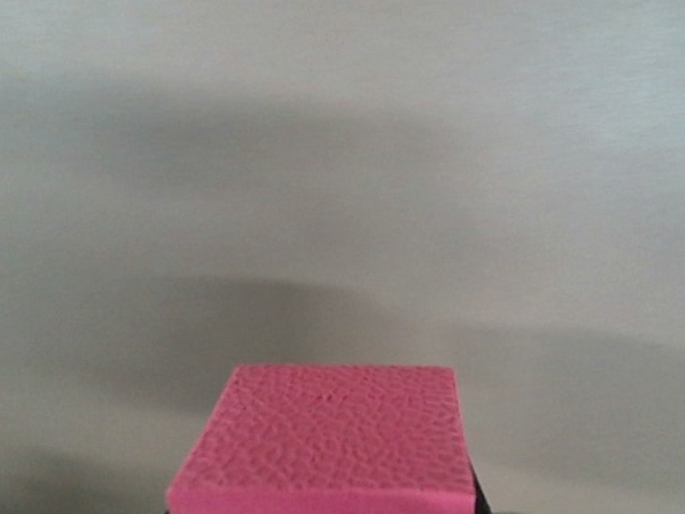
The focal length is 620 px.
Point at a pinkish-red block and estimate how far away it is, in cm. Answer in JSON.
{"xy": [322, 492], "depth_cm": 10.9}
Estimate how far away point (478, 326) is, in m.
0.273
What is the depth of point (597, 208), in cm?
25.7
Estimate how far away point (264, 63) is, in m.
0.254
